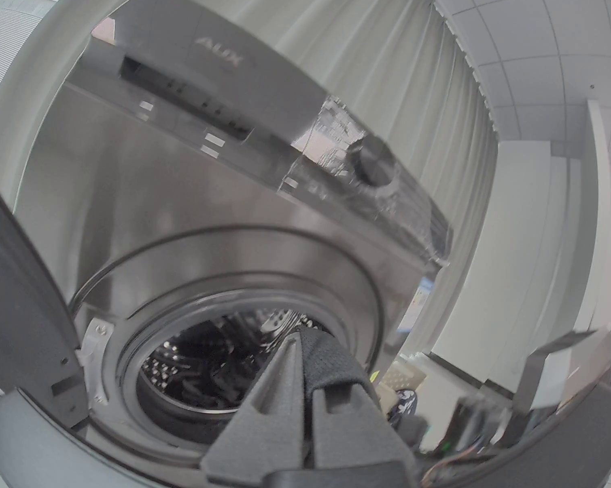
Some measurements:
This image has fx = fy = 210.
- the spot at (412, 190) depth value (millimetres): 272
- camera-to-spot at (119, 270) distance (millimetres): 138
- range offset the spot at (456, 266) behind the spot at (165, 193) (millimetres): 1591
- the spot at (160, 89) distance from lens (millimetres): 109
- shallower of the spot at (451, 118) and the spot at (468, 347): spot at (451, 118)
- straight-line distance the spot at (160, 89) to the spot at (451, 118) (millimetres): 1754
